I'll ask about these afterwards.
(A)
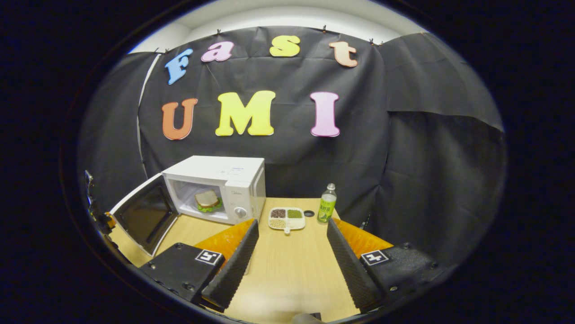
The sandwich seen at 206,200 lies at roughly 56 cm from the camera.
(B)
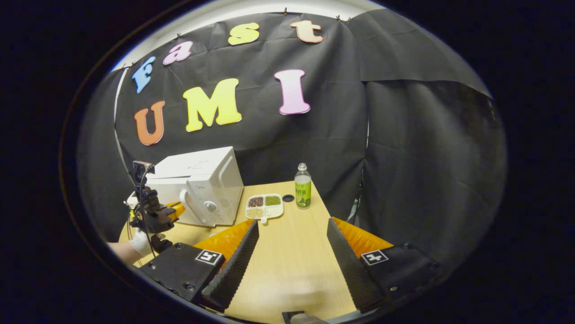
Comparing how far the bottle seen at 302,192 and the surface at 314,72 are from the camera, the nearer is the bottle seen at 302,192.
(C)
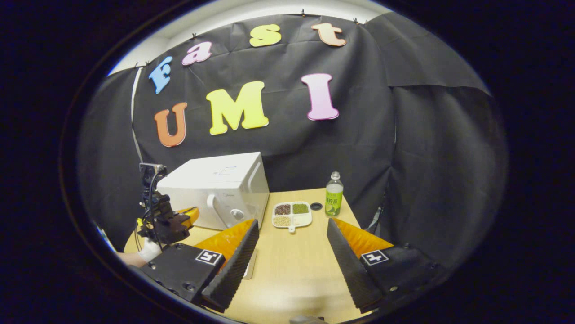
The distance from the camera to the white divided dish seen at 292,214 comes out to 56 cm.
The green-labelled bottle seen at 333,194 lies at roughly 46 cm from the camera.
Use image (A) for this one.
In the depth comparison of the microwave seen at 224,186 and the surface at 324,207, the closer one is the microwave seen at 224,186.
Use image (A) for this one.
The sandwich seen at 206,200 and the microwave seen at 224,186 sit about 24 cm from each other.
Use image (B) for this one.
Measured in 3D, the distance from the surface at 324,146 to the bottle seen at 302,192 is 42 cm.
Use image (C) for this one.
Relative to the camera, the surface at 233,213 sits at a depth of 41 cm.
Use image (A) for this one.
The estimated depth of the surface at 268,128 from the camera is 83 cm.
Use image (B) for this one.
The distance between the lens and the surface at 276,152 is 83 cm.
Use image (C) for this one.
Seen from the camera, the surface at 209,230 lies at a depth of 49 cm.
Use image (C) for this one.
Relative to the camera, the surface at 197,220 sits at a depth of 47 cm.
